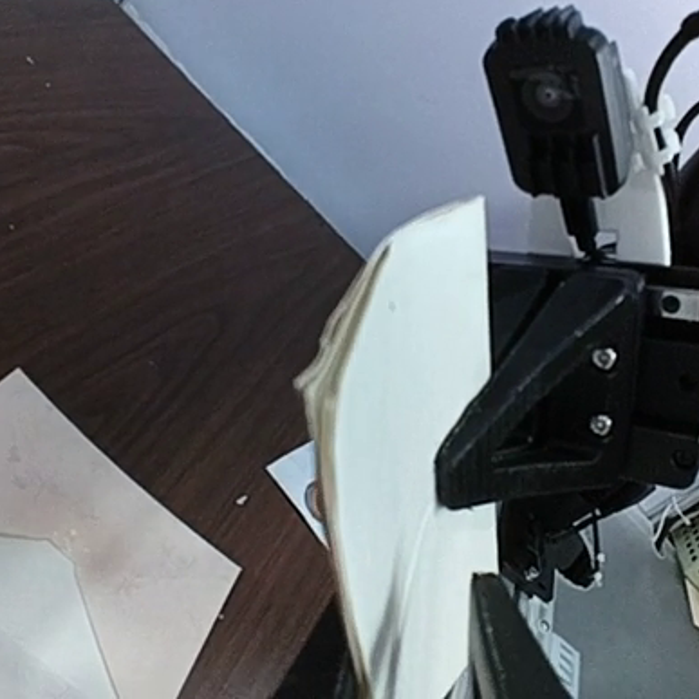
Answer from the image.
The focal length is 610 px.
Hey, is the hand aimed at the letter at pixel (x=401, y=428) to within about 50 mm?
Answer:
Yes
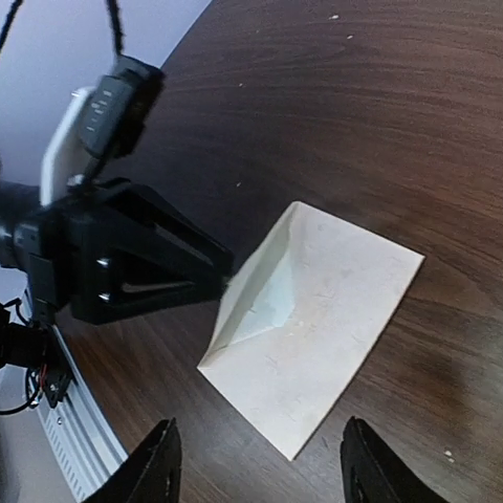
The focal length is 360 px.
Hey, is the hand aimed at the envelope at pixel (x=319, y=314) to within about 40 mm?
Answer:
No
